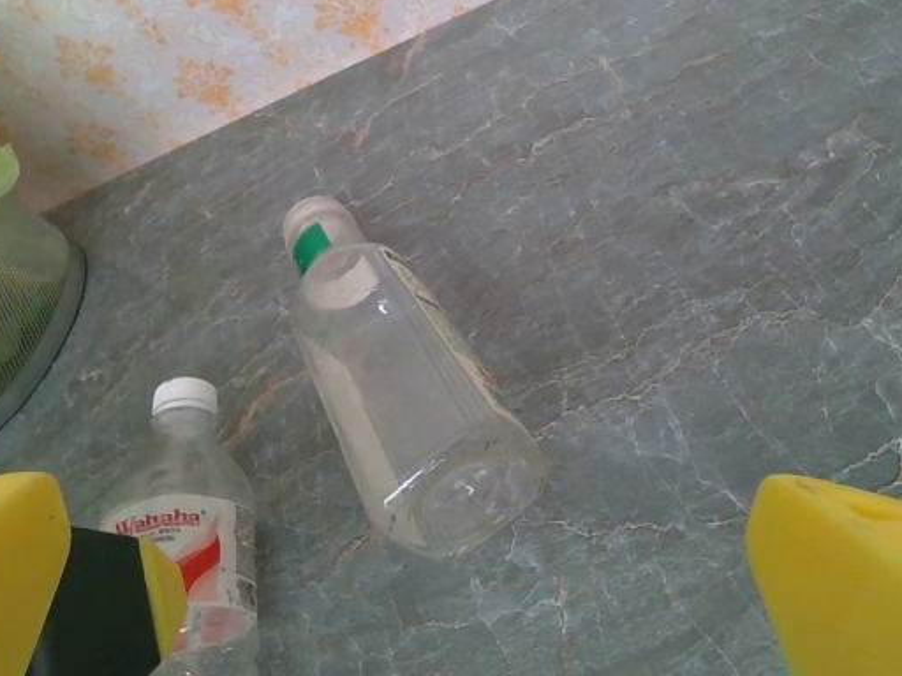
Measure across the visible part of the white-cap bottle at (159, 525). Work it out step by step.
Actual size ~ 6.5 cm
Edge pixels: (101, 527), (254, 524)
Apparent size = sqrt((254 - 101)**2 + (527 - 524)**2) = 153 px
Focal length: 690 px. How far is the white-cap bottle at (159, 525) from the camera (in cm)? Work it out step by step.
Depth = focal length * actual size / apparent size = 690 * 6.5 / 153 = 29.3 cm
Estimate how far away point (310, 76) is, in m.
0.55
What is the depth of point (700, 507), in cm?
24.0
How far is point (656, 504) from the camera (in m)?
0.25
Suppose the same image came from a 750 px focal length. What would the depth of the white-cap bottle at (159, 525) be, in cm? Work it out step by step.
Depth = focal length * actual size / apparent size = 750 * 6.5 / 153 = 31.9 cm
